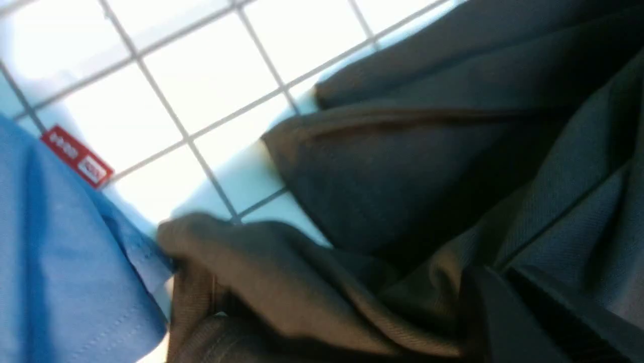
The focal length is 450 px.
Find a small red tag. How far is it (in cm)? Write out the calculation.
Location: (78, 156)
Opposite edges: (46, 130), (107, 181)
Span in pixels = √((107 − 46)² + (181 − 130)²) = 80 px
Physical span ≈ 3.0 cm
Distance = focal length × physical span / span in pixels = 450 × 3.0 / 80 = 16.9 cm
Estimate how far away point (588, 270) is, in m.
0.124
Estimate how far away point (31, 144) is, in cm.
16.8
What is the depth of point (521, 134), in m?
0.210
